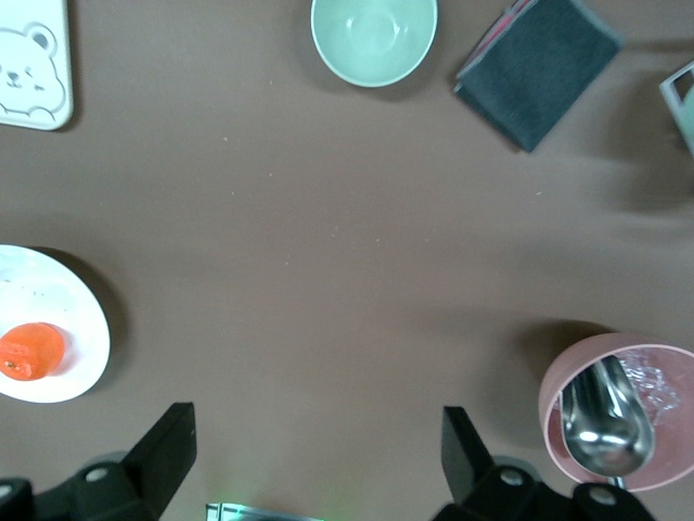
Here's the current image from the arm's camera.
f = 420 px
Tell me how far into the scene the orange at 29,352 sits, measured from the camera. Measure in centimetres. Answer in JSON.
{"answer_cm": 52.6}
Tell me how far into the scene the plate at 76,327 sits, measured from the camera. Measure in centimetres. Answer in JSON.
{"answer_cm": 57.0}
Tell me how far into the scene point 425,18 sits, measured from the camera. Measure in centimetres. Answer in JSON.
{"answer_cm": 41.4}
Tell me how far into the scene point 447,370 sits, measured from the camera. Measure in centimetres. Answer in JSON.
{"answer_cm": 56.8}
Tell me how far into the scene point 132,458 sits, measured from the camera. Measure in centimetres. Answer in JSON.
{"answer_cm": 11.4}
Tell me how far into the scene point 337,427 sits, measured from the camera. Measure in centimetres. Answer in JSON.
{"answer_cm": 60.5}
